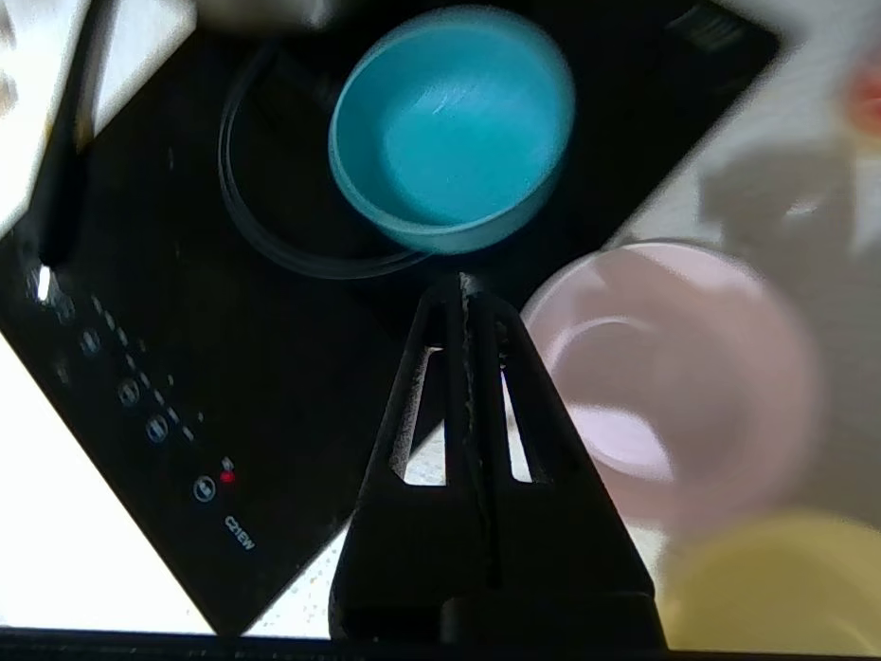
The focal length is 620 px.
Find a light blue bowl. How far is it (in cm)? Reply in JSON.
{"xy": [454, 112], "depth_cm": 32.6}
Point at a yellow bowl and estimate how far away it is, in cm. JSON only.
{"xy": [803, 583], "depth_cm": 25.8}
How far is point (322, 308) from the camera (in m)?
0.344
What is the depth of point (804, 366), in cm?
27.9
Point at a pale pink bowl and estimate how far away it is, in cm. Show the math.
Pixel: (673, 344)
Opposite edges: (625, 247), (755, 509)
Apparent size = sqrt((755 - 625)^2 + (509 - 247)^2) = 292 px
Physical size ≈ 13.1 cm
Depth = focal length * physical size / apparent size = 620 * 13.1 / 292 = 27.8 cm
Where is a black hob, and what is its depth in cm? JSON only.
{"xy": [206, 346], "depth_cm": 35.7}
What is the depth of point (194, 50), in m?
0.408
